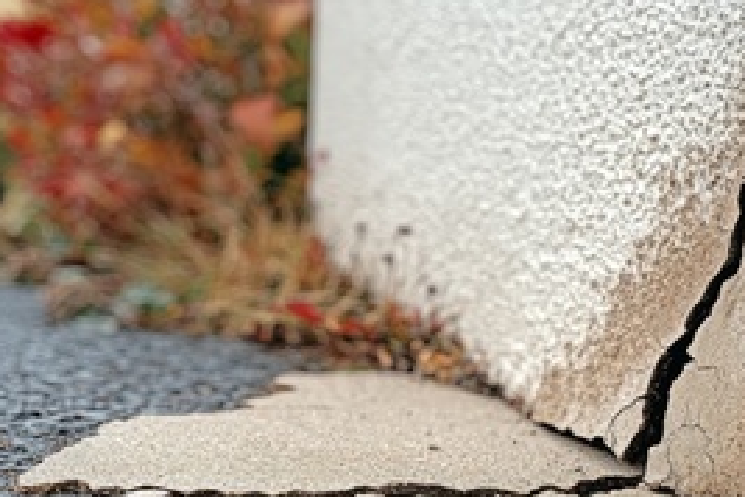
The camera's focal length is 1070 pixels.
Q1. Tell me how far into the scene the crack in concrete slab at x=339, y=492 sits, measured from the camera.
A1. 0.604 m

